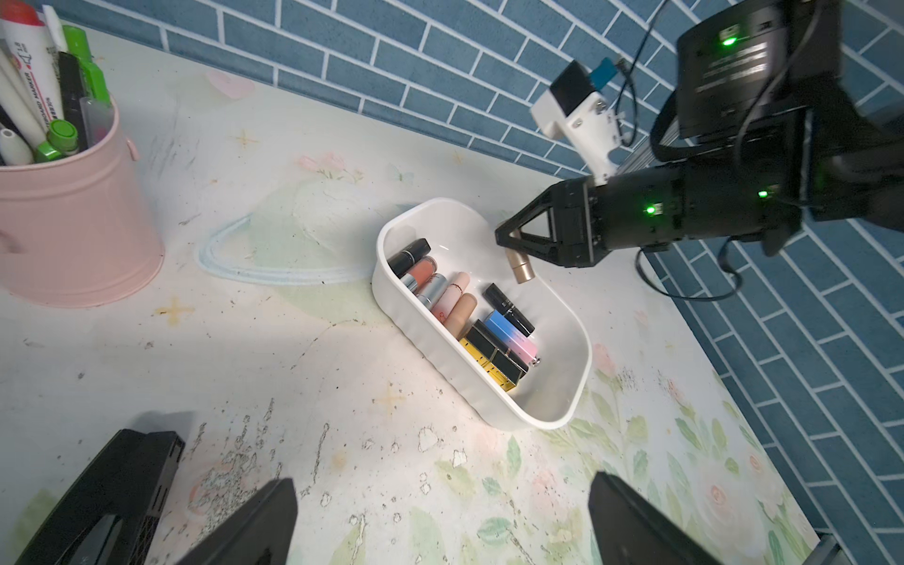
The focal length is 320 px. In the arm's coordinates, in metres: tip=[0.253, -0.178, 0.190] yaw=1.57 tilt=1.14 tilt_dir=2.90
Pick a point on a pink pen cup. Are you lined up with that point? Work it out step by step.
Pink pen cup: pixel (73, 220)
Spot straight below the gripper: (324, 517)
Error right in the image ≈ -0.180 m
Error up in the image ≈ 0.127 m
Image right, in the arm's axes = (cos(yaw), sin(yaw)) = (cos(1.57), sin(1.57)) = (0.001, 1.000)
Image up, in the arm's axes = (-sin(yaw), cos(yaw)) = (-1.000, 0.001)
Move = error right × image right + error up × image up = -0.180 × (0.001, 1.000) + 0.127 × (-1.000, 0.001) = (-0.127, -0.180) m
Goal = tip + move = (0.253, -0.178) + (-0.127, -0.180) = (0.126, -0.358) m
Length of the move = √((-0.127)² + (-0.180)²) = 0.220 m
Lined up (within 0.02 m)? 0.220 ≥ 0.02, so no
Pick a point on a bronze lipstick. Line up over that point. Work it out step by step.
Bronze lipstick: pixel (521, 269)
Spot straight below the gripper: (324, 517)
Error right in the image ≈ 0.135 m
Error up in the image ≈ 0.197 m
Image right, in the arm's axes = (cos(yaw), sin(yaw)) = (cos(1.57), sin(1.57)) = (0.001, 1.000)
Image up, in the arm's axes = (-sin(yaw), cos(yaw)) = (-1.000, 0.001)
Move = error right × image right + error up × image up = 0.135 × (0.001, 1.000) + 0.197 × (-1.000, 0.001) = (-0.197, 0.135) m
Goal = tip + move = (0.253, -0.178) + (-0.197, 0.135) = (0.056, -0.043) m
Length of the move = √((-0.197)² + 0.135²) = 0.239 m
Lined up already (within 0.02 m)? 0.239 ≥ 0.02, so no
